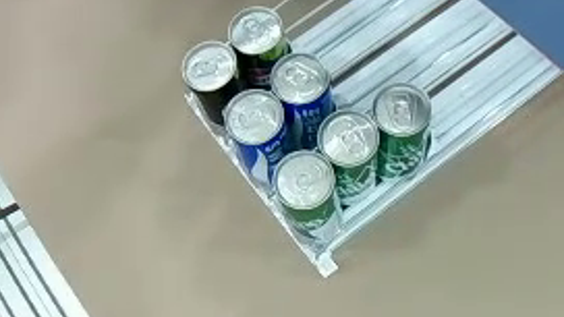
To carry the blue beverage can at (254, 117) over to the green can at (403, 108), should the arm head toward the left side of the frame?
no
Which way should a wrist camera swing, right or left, to re-center its view from the green can at (403, 108) to the blue beverage can at (254, 117)?
left
